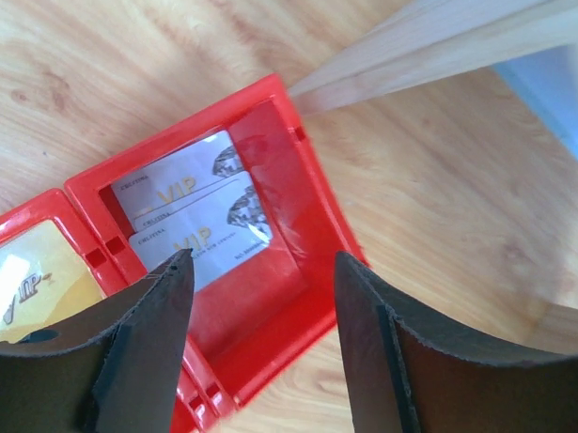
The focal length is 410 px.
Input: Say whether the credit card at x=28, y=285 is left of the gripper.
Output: yes
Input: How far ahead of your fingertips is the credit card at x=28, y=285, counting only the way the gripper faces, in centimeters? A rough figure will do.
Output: 3 centimeters
